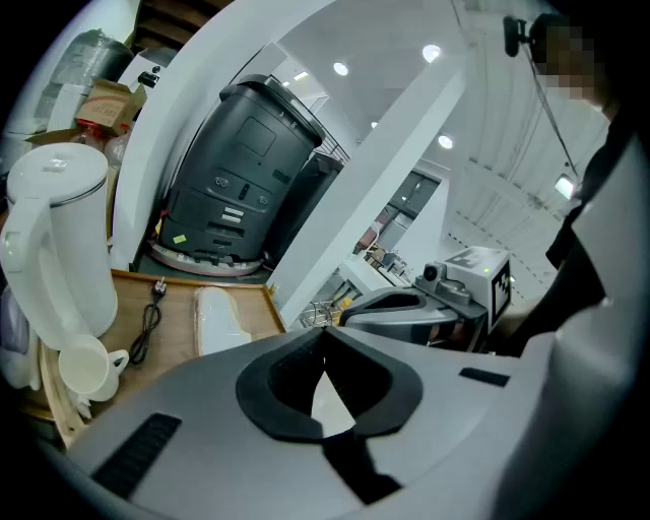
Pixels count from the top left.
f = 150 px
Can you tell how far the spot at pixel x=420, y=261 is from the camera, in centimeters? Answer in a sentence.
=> The distance from the camera to the spot at pixel x=420, y=261 is 404.9 centimeters.
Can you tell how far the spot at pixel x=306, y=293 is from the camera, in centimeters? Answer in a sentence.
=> The distance from the camera to the spot at pixel x=306, y=293 is 88.3 centimeters.
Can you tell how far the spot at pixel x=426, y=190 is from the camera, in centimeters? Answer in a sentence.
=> The distance from the camera to the spot at pixel x=426, y=190 is 497.9 centimeters.
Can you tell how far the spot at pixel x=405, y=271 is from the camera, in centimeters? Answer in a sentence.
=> The distance from the camera to the spot at pixel x=405, y=271 is 369.9 centimeters.
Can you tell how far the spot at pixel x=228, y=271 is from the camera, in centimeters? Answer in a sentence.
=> The distance from the camera to the spot at pixel x=228, y=271 is 76.5 centimeters.
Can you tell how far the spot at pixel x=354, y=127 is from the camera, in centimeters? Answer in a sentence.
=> The distance from the camera to the spot at pixel x=354, y=127 is 456.5 centimeters.
